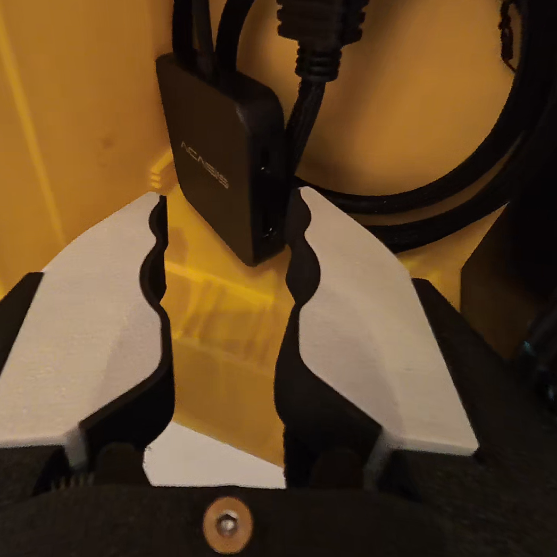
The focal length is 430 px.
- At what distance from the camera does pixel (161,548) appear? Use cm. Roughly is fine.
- roughly 5 cm
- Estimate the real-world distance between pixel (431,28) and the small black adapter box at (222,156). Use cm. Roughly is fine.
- roughly 7 cm
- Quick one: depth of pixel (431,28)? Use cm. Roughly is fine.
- roughly 13 cm
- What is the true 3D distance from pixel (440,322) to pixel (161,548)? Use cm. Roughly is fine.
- roughly 6 cm
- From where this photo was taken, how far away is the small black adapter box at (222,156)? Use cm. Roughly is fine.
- roughly 13 cm
